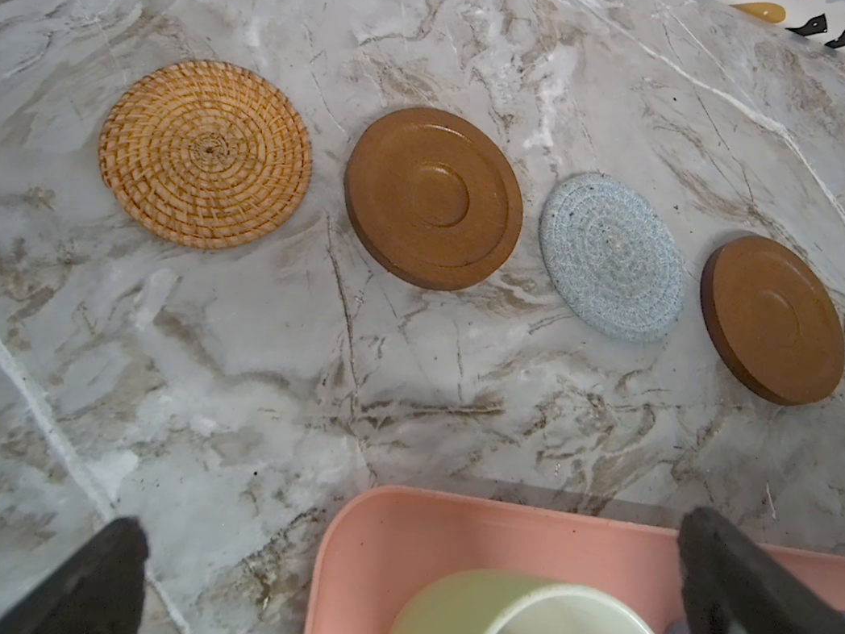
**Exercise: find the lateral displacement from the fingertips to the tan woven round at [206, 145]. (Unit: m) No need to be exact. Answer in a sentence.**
For the fingers to line up with the tan woven round at [206, 145], the hand should shift 0.11 m to the left.

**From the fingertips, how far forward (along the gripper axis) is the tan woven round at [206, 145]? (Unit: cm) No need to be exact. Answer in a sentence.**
The forward distance from the fingertips along the approach axis to the tan woven round at [206, 145] is 22 cm.

